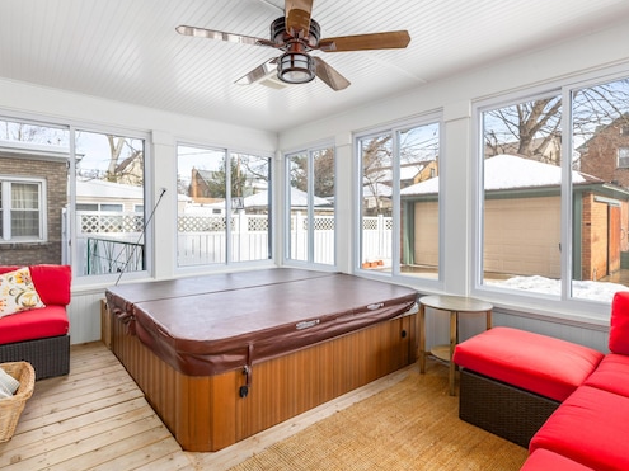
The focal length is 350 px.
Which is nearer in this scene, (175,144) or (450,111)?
(450,111)

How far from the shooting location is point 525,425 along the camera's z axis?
2.05 meters

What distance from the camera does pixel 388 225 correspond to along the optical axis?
411 centimetres

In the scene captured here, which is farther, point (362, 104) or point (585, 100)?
point (362, 104)

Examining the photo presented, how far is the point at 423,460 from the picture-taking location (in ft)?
6.40

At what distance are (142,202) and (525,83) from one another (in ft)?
13.9

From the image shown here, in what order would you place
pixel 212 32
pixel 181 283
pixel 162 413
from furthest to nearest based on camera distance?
1. pixel 181 283
2. pixel 162 413
3. pixel 212 32

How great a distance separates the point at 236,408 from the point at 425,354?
1.70 meters

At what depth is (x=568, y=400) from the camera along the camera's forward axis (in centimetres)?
169

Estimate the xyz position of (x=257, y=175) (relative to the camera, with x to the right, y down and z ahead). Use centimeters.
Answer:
(-89, -94, 542)

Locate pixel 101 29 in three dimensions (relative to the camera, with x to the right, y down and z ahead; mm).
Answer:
(-1532, -1480, 2472)

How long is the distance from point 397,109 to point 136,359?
3.48 m

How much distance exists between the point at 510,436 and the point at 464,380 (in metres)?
0.37

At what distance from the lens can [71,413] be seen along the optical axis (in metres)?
2.40

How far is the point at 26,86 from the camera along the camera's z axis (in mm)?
3456

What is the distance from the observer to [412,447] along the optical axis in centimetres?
206

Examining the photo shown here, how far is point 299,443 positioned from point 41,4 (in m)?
3.14

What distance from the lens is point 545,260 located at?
2933 millimetres

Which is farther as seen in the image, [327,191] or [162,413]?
[327,191]

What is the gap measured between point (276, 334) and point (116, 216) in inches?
116

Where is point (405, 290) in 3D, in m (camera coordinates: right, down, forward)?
(0.91, 0.54, 3.48)

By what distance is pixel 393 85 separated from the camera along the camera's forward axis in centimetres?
355

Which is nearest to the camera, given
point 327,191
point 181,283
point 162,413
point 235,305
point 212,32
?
point 212,32
